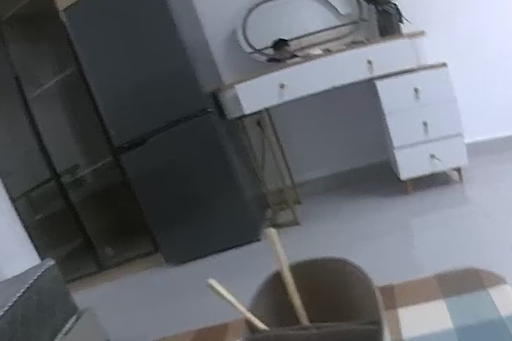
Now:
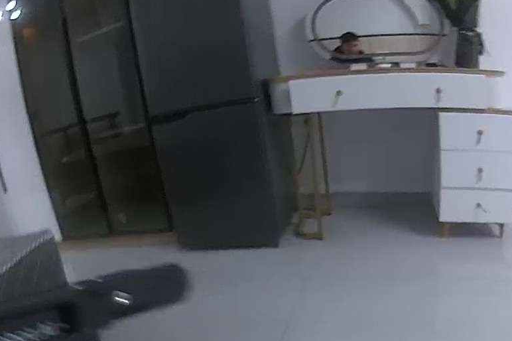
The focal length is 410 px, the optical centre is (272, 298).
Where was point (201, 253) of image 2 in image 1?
[190, 263]
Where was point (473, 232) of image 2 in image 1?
[434, 183]
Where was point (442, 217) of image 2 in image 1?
[402, 175]
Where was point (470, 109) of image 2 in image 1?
[402, 71]
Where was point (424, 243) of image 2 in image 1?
[392, 203]
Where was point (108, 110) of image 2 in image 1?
[75, 153]
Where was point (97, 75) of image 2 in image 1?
[59, 123]
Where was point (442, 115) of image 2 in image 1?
[378, 83]
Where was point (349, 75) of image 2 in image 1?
[287, 68]
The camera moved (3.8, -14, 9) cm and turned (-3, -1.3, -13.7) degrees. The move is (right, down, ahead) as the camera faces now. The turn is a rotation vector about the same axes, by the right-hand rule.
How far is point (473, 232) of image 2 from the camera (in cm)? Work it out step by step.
Match in image 1: (434, 183)
Lens distortion: too large to triangulate
Depth by eye ≈ 164.9 cm
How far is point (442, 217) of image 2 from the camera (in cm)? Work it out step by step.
Match in image 1: (402, 175)
Lens distortion: too large to triangulate
Depth by eye ≈ 155.3 cm
